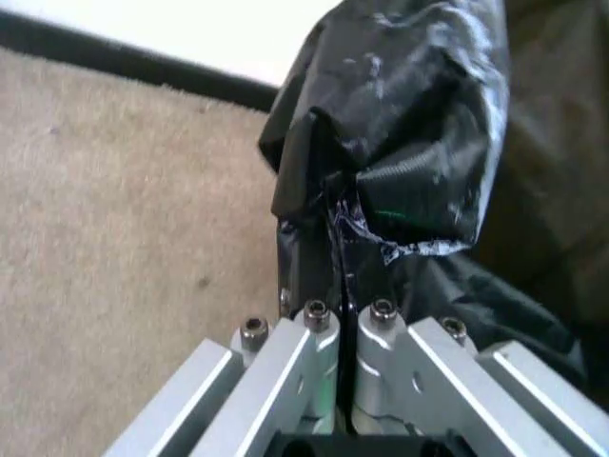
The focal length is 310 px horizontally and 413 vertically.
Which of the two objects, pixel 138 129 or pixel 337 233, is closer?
pixel 337 233

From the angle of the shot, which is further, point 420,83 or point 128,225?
point 128,225

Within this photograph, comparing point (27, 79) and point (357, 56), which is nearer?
point (357, 56)

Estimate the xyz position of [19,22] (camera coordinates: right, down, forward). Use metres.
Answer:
(-0.451, -0.249, 0.490)

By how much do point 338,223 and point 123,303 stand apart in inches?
15.28

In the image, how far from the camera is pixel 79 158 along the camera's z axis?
47.5cm

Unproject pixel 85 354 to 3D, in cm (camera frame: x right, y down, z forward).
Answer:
(-26.5, 11.4, 37.3)

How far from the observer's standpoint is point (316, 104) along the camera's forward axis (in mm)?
130

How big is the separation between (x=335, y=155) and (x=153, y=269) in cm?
39.1

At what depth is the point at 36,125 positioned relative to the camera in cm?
47.4

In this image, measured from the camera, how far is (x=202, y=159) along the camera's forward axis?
54.5 centimetres

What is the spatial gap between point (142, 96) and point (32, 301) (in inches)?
12.13

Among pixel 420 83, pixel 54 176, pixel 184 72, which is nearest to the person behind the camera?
pixel 420 83

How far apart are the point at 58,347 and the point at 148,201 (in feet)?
0.62

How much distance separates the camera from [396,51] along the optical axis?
0.13m

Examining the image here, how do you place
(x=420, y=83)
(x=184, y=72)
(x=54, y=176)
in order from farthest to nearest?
(x=184, y=72) → (x=54, y=176) → (x=420, y=83)

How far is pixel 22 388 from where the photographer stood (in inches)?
13.47

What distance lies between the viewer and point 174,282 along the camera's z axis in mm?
444

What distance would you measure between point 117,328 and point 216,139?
29.4 centimetres

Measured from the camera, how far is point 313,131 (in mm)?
128

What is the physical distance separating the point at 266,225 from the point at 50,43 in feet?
1.40

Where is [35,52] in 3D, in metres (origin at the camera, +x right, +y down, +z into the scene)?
(-0.450, -0.225, 0.516)

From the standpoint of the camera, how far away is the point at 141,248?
44.8cm
